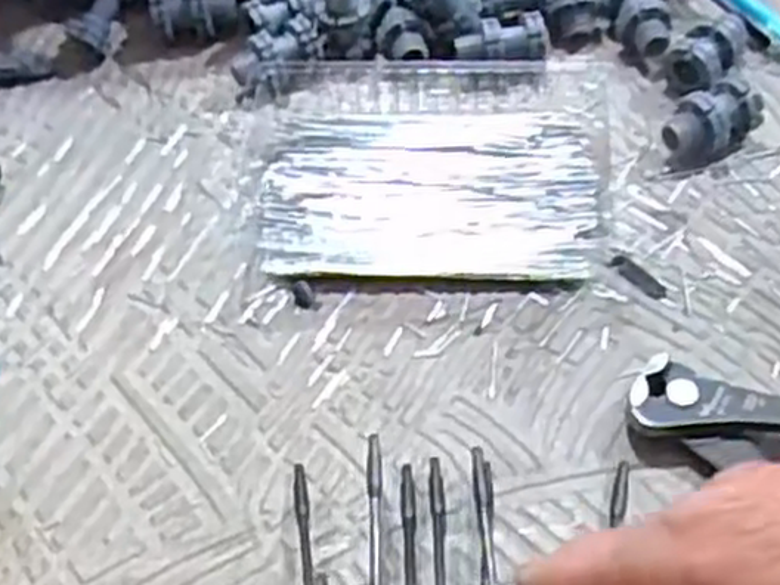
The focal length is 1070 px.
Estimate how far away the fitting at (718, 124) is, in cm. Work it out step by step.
Endpoints: (663, 143), (763, 101)
Actual size ≈ 4.2 cm
Size in the image = √((763 − 663)² + (143 − 101)²) = 108 px
Distance = focal length × actual size / size in the image = 1070 × 4.2 / 108 = 41.6 cm
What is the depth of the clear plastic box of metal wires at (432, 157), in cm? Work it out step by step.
Endpoints: (261, 177), (608, 177)
Actual size ≈ 14.0 cm
Size in the image = 608 − 261 = 347 px
Distance = focal length × actual size / size in the image = 1070 × 14.0 / 347 = 43.2 cm
